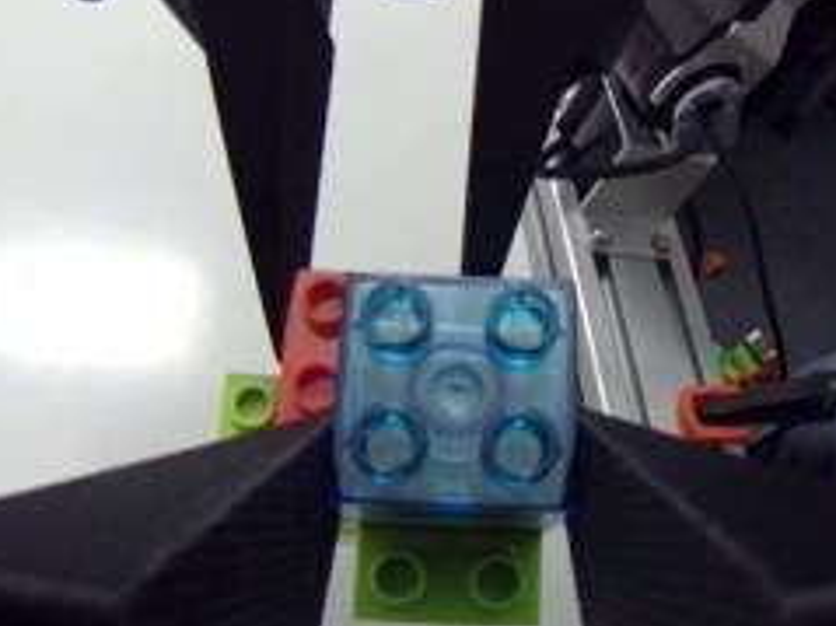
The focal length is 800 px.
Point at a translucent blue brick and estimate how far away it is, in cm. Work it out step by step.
Pixel: (463, 389)
Endpoints: (338, 391), (579, 398)
Apparent span = √((579 − 338)² + (398 − 391)²) = 241 px
Real span ≈ 3.0 cm
Depth = focal length × real span ÷ apparent span = 800 × 3.0 ÷ 241 = 10.0 cm
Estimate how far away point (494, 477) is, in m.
0.090
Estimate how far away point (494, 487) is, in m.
0.091
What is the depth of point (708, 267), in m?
1.531
